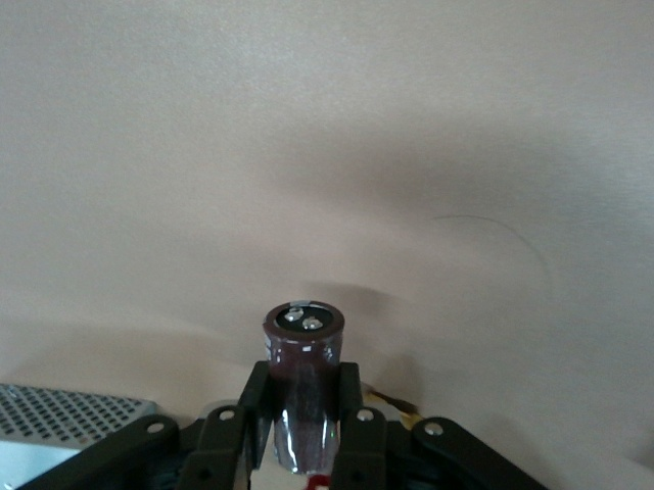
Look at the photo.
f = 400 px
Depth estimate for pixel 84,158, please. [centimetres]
18.6 cm
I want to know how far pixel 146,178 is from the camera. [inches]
7.3 in
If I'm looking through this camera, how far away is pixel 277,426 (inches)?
6.0 in
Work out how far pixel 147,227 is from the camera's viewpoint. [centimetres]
19.4 cm
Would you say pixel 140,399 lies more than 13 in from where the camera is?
no
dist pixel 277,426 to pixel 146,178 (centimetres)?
12.6 cm
